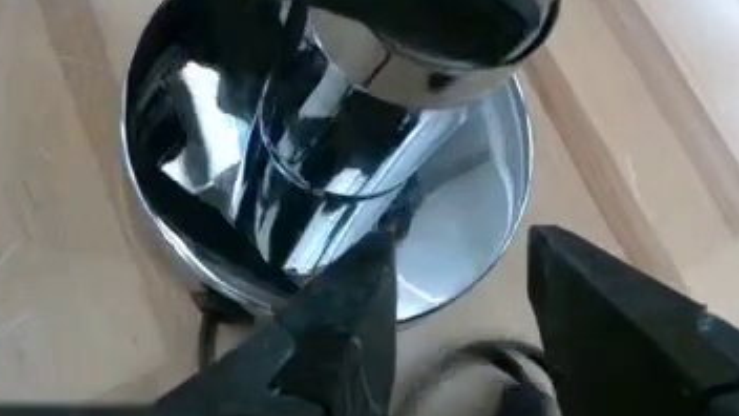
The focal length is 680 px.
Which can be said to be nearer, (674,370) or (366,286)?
(674,370)

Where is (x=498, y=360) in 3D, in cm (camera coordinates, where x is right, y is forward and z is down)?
(3.1, 16.3, 3.6)

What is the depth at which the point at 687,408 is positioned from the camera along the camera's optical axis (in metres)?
0.063

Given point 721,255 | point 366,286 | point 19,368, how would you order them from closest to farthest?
point 366,286, point 19,368, point 721,255

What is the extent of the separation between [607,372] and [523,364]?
3.42 inches

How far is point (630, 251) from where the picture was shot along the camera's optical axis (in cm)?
18.2

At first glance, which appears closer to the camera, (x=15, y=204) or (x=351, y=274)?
(x=351, y=274)

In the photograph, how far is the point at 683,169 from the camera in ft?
0.643

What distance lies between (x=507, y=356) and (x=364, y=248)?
79 mm

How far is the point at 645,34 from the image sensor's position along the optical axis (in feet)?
0.692

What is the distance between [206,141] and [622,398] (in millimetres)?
101

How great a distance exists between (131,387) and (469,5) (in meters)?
0.109

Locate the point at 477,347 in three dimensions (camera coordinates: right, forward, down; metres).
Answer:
(0.026, 0.163, 0.033)

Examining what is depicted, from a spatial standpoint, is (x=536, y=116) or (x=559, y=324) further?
(x=536, y=116)

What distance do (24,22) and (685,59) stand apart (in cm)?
18.9

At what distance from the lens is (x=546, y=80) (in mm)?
195

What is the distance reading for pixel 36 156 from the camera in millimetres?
154

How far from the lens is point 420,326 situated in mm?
162

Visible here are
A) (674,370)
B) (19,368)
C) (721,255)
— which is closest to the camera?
(674,370)

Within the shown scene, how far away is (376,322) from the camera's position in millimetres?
88

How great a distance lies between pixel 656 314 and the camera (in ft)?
0.246

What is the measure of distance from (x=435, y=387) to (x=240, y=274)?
51 millimetres

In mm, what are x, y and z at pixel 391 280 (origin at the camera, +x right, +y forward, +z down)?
(3, 98, 10)
